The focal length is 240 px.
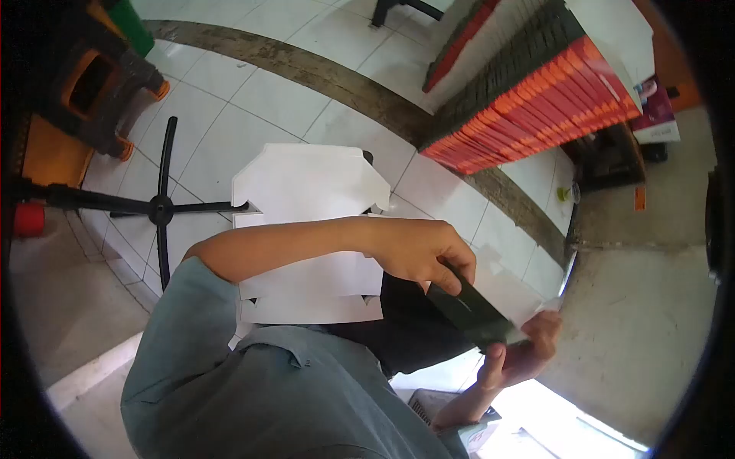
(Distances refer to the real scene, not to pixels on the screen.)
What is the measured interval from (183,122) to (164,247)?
1.285ft

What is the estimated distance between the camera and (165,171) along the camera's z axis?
496 millimetres

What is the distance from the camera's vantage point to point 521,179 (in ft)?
2.675

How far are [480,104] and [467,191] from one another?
14.96 inches

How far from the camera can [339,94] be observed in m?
0.619

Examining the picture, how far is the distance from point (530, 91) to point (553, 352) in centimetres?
33.1

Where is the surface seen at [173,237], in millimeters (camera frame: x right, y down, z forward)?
(-557, 31, 505)

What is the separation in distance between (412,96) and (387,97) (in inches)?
3.24

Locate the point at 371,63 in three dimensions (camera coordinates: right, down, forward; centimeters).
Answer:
(1.3, -53.5, 63.6)

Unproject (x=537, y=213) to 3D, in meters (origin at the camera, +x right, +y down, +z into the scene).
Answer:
(0.659, -0.050, 0.730)

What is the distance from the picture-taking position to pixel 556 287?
762mm

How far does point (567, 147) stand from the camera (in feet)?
2.340

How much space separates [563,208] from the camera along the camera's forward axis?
0.764m

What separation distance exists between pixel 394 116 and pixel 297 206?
0.436 metres

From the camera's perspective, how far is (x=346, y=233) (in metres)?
0.216

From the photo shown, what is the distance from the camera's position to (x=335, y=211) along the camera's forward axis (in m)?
0.413

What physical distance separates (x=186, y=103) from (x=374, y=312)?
2.765 ft

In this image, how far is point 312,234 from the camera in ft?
0.728
